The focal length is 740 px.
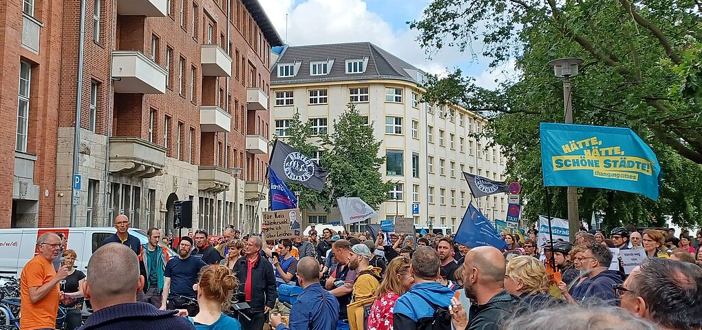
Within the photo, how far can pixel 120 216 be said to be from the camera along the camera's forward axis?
12110 millimetres

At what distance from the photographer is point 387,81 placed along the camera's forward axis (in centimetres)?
7560

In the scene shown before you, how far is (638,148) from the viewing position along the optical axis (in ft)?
35.6

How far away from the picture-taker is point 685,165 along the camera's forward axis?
32632 millimetres

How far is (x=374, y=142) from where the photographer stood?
6115 cm

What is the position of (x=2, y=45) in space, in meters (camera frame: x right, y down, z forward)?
(-9.68, -3.31, 20.58)

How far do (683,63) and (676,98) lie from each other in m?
2.68

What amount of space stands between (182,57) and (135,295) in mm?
33888

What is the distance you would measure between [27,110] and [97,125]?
345 cm

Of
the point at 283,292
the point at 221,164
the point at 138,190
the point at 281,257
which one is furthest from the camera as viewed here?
the point at 221,164

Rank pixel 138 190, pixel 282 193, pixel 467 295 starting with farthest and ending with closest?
pixel 138 190 > pixel 282 193 > pixel 467 295

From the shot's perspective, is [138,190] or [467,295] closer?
[467,295]

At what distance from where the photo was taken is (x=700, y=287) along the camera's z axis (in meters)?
3.58

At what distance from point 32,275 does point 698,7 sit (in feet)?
47.5

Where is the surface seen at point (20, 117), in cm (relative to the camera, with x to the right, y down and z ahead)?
(-1010, -146, 2275)

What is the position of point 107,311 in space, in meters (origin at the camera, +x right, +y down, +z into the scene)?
(-1.03, 0.62, 3.18)

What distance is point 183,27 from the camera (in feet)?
118

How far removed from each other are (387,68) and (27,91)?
5659cm

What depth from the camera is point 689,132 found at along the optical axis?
18965 millimetres

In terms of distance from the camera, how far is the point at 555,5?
66.4 feet

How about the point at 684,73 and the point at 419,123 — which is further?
the point at 419,123

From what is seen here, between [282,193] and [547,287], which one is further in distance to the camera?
[282,193]

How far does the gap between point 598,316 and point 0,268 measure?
17.6 m
